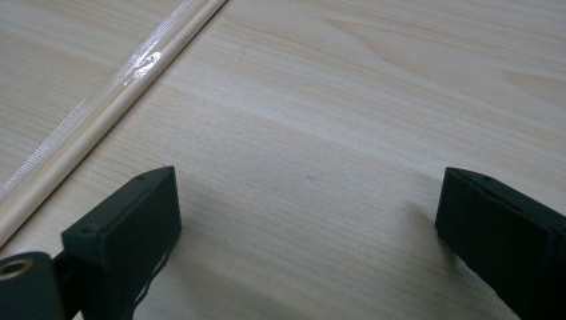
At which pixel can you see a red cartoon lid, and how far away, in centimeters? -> Red cartoon lid not found
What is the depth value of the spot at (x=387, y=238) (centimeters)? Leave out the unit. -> 10.0
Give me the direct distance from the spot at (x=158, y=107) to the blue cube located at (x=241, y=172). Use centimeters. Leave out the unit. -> Not in the image
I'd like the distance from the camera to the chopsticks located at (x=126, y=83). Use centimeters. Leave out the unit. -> 13.2
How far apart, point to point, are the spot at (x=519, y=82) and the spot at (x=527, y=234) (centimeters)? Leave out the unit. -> 10.6
